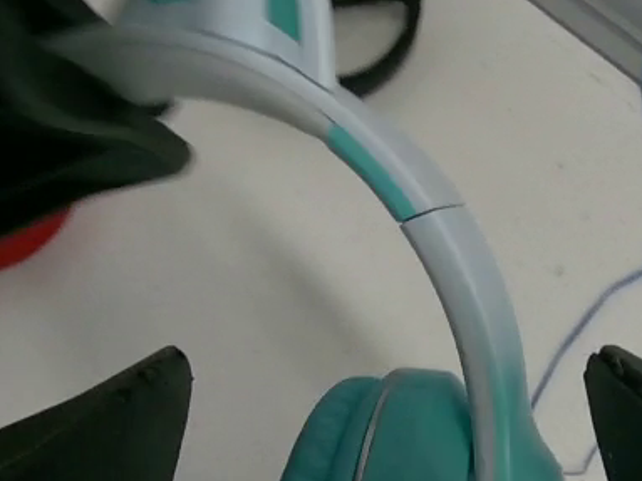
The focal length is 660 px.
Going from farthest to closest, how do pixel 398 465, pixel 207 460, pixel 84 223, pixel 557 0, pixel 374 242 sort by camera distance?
pixel 557 0
pixel 84 223
pixel 374 242
pixel 207 460
pixel 398 465

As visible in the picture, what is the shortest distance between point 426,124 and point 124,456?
0.417 metres

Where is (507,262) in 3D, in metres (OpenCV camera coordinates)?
(0.128, 0.015, 0.444)

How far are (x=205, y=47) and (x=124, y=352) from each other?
362mm

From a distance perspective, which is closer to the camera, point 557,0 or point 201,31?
point 201,31

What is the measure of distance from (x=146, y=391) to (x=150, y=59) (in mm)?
67

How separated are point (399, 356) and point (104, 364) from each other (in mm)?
198

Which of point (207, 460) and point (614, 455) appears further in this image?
point (207, 460)

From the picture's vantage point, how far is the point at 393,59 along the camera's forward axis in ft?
1.622

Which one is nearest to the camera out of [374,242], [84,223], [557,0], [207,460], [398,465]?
[398,465]

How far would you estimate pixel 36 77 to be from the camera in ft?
0.424

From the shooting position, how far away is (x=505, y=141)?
0.482 m

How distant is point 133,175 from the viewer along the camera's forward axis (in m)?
0.185

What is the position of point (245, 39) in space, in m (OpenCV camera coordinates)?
(-0.014, -0.039, 0.131)

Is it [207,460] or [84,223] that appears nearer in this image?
[207,460]

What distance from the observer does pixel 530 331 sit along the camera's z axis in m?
0.422

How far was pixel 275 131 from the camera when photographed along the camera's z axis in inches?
20.19

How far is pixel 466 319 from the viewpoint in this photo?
4.62 inches

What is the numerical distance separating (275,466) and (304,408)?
0.040m

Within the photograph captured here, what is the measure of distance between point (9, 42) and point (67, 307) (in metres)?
0.386

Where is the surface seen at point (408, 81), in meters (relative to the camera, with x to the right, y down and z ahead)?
(0.069, -0.124, 0.515)

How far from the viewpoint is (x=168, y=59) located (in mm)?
137

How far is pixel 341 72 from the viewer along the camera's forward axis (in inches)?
20.61
